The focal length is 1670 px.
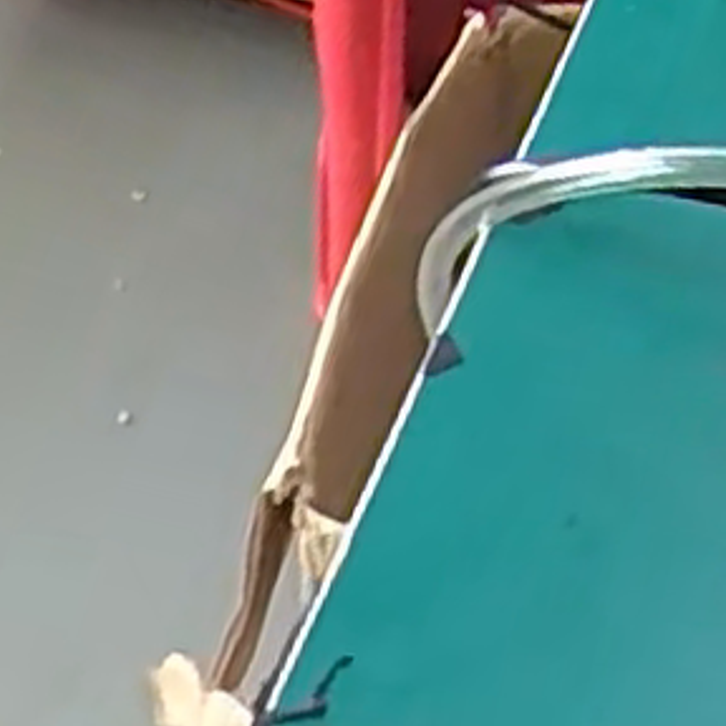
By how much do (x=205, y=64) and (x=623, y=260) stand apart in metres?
1.264

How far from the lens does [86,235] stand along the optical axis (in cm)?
144.8

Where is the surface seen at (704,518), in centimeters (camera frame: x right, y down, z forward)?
(5.6, 2.5, 27.1)

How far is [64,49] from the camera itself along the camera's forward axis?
1.607 m

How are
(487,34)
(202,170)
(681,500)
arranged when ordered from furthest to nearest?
(202,170) → (487,34) → (681,500)

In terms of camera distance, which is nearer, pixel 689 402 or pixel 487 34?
pixel 689 402

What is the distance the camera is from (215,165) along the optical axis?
4.650 feet

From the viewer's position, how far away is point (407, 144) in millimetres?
809

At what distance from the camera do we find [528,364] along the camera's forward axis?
293 millimetres

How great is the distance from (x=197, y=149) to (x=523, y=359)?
1173 millimetres

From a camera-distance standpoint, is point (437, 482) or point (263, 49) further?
point (263, 49)

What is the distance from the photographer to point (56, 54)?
1607mm

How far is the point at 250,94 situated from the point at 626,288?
1.194 meters

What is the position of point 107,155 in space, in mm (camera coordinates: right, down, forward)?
(-225, -184, 1494)

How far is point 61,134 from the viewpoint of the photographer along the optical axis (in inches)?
60.62

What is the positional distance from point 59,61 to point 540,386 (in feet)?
4.537

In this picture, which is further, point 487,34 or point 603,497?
point 487,34

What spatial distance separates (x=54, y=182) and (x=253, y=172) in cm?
22.3

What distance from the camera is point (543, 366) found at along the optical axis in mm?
293

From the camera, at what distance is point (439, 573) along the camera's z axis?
10.66 inches

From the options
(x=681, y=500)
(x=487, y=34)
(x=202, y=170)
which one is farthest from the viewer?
(x=202, y=170)

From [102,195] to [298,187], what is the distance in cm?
20.3

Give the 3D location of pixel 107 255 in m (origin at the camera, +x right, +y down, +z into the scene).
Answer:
(-0.215, -0.091, 1.435)
